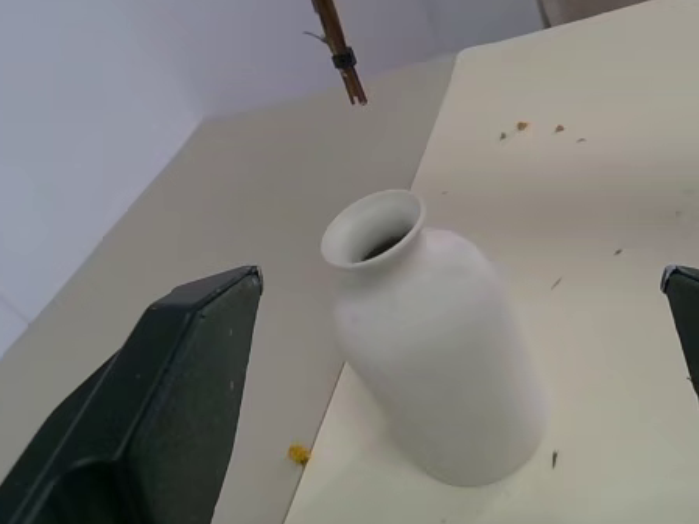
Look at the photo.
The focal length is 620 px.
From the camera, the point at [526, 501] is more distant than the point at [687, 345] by 19 cm.
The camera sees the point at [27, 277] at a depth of 66 cm.
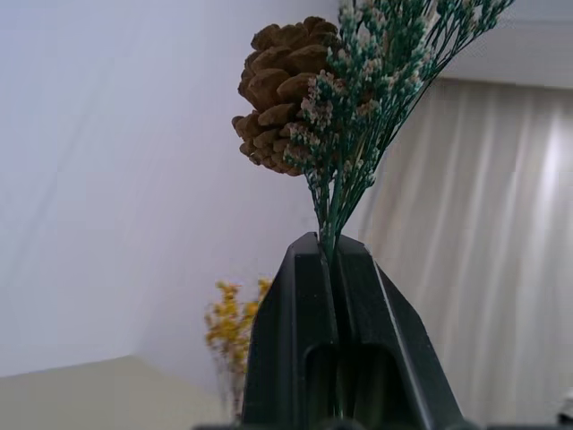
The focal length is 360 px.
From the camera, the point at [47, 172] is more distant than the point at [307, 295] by 52 cm.
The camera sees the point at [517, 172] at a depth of 122 cm.
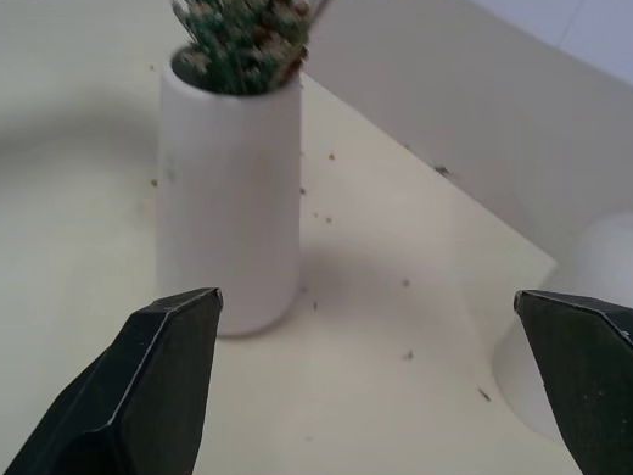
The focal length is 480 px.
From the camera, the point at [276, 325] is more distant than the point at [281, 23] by 11 cm.
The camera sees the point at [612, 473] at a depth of 7 cm.
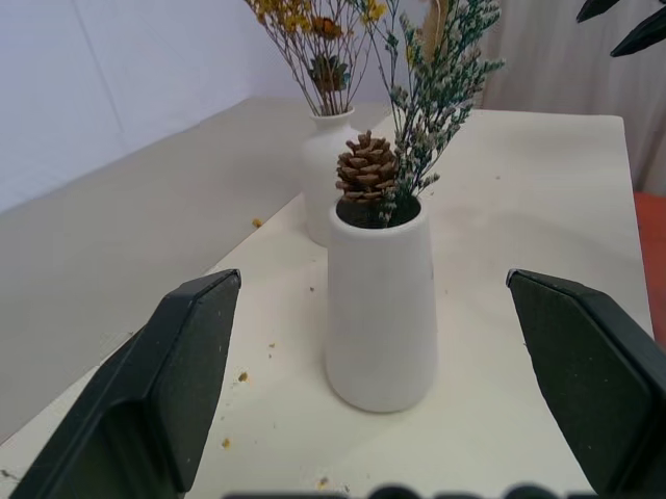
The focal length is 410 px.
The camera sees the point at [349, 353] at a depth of 26 cm.
